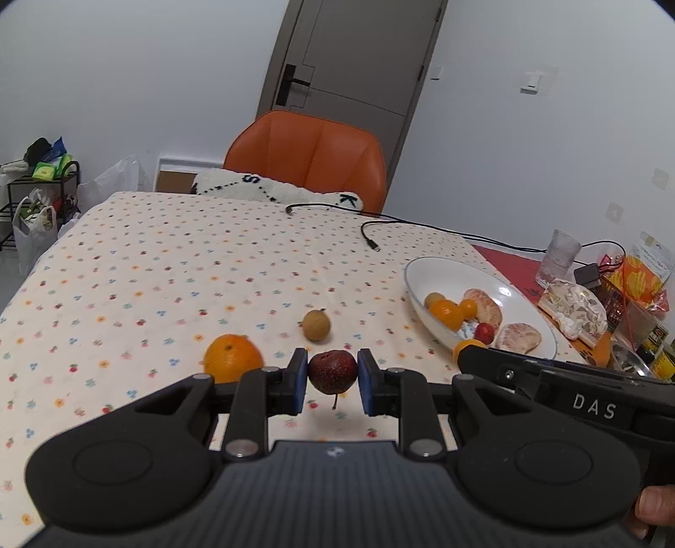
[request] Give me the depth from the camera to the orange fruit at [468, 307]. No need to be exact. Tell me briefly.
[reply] 34 cm or so.
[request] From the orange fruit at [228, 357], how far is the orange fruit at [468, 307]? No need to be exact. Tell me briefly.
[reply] 27 cm
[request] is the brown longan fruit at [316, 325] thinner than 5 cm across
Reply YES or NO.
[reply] YES
